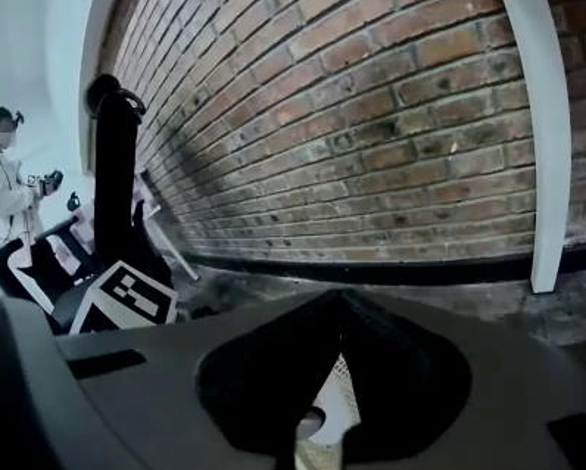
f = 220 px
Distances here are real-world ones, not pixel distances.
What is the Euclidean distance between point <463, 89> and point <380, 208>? approximately 0.336 metres
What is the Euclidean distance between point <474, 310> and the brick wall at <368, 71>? approximately 0.638 metres
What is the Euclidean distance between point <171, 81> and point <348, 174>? approximately 0.710 metres
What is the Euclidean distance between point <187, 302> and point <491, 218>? approximately 1.506 metres
